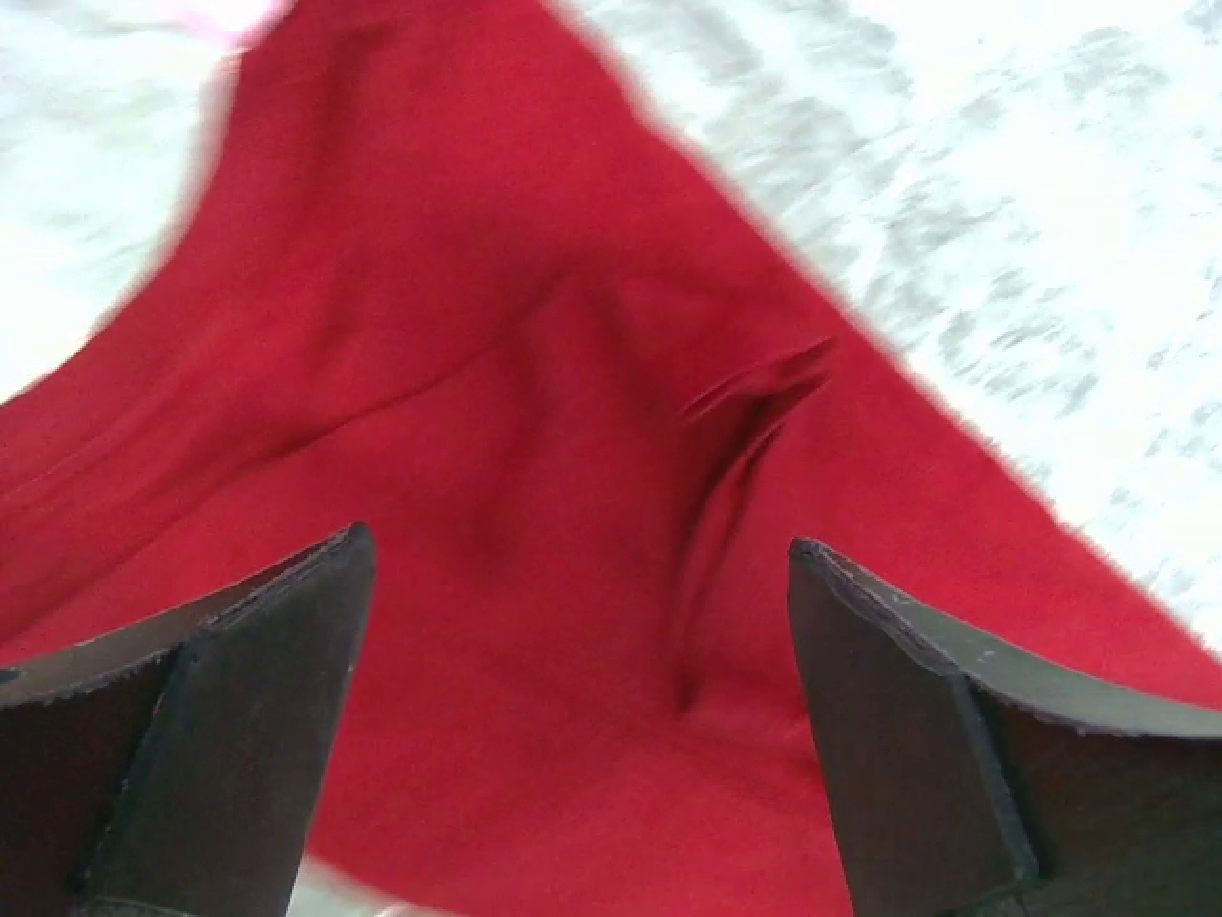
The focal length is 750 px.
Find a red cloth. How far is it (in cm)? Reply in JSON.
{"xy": [455, 314], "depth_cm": 21.0}
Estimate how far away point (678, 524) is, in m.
0.24
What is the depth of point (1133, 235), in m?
0.25
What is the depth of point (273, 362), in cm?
20.3
